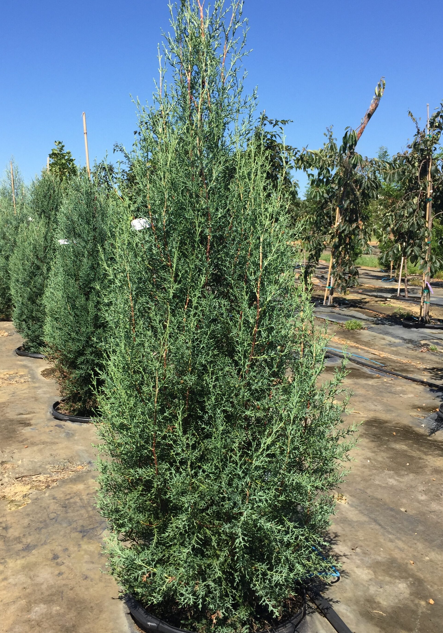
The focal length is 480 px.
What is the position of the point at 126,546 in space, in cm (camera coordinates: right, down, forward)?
(-86, 208, 438)

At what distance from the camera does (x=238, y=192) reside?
10.6 ft

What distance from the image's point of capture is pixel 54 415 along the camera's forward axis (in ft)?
24.7

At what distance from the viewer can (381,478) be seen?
19.0 feet

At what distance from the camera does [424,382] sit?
31.3 ft

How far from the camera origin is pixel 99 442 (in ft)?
21.5

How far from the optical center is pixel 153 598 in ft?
10.7

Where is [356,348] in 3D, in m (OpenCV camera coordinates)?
(3.44, 0.81, 12.30)

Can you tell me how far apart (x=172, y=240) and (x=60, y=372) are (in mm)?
5092

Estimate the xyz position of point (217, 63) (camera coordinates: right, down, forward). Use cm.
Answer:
(-3, -183, 343)

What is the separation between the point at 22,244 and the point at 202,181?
969 cm

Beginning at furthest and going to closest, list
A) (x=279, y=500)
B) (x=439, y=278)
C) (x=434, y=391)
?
(x=439, y=278) > (x=434, y=391) > (x=279, y=500)

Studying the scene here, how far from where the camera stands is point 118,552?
3.19m

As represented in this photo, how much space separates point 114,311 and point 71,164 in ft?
45.8

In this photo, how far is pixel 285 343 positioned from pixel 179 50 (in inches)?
87.4

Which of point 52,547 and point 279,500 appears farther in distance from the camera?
point 52,547

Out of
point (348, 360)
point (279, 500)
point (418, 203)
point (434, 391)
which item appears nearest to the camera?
point (279, 500)

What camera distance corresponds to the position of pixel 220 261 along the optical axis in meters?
3.28

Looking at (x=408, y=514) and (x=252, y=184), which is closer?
(x=252, y=184)

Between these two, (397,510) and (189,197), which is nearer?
(189,197)

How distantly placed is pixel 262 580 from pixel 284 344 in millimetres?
1581

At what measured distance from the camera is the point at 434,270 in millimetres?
13795

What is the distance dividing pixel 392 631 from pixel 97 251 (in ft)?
19.7
